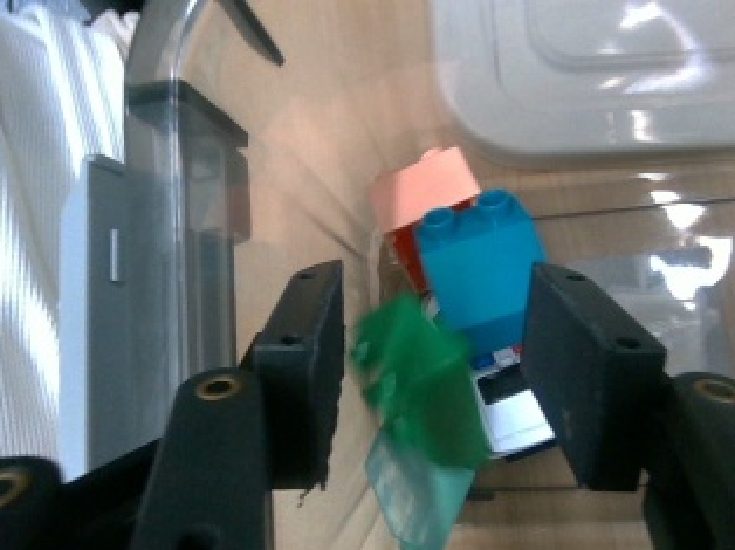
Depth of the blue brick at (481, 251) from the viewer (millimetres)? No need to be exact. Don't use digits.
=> one hundred forty-three millimetres
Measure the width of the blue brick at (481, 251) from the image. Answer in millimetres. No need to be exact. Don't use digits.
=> thirty-two millimetres
